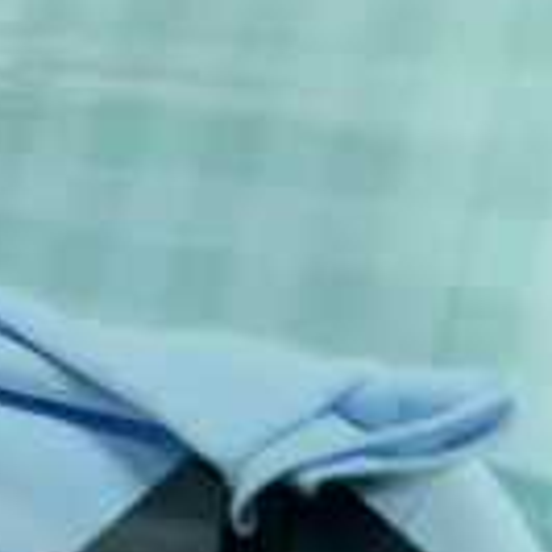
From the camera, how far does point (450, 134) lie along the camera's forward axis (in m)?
0.500

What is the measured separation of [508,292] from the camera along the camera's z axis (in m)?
0.469

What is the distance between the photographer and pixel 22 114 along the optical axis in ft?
1.939

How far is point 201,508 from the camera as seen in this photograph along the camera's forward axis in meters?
0.152

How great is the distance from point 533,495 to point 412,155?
0.181 m

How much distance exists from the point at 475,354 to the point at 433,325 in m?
0.025

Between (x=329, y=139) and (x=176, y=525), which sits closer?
(x=176, y=525)

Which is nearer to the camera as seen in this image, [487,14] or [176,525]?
[176,525]

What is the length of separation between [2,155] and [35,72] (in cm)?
5.7

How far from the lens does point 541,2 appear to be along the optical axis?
49.9 cm

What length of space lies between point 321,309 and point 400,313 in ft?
0.137

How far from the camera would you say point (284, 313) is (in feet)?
1.659

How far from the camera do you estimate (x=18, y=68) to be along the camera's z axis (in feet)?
1.966

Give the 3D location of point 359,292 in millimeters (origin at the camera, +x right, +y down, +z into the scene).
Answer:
(43, 9, 494)

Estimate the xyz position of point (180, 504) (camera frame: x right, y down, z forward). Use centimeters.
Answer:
(-1.5, 3.7, 15.3)

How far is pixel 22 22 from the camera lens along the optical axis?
0.606 m

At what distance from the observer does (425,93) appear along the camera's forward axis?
511 millimetres

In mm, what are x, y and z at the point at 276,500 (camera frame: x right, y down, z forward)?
(0, 39, 166)

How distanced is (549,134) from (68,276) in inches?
10.95

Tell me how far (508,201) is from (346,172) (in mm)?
87
